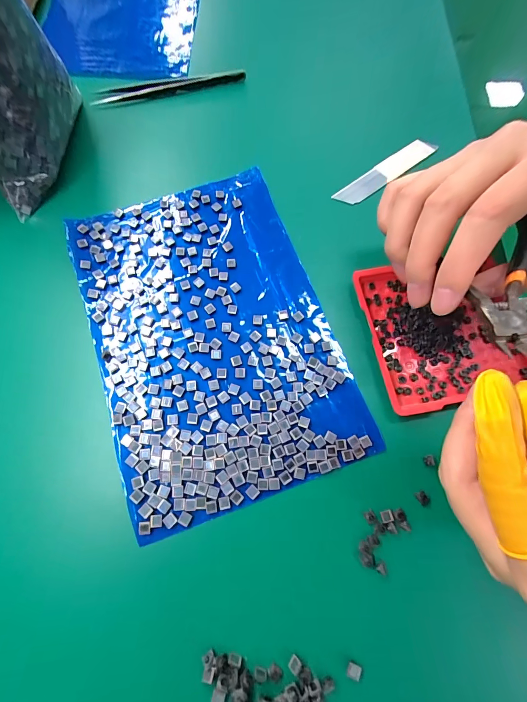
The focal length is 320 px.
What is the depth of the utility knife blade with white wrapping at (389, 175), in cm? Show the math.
Endpoints: (340, 202), (428, 144)
Actual size ≈ 8.5 cm
Size in pixels = sqrt((428 - 340)^2 + (202 - 144)^2) = 105 px
Depth = focal length * actual size / size in pixels = 320 * 8.5 / 105 = 25.9 cm
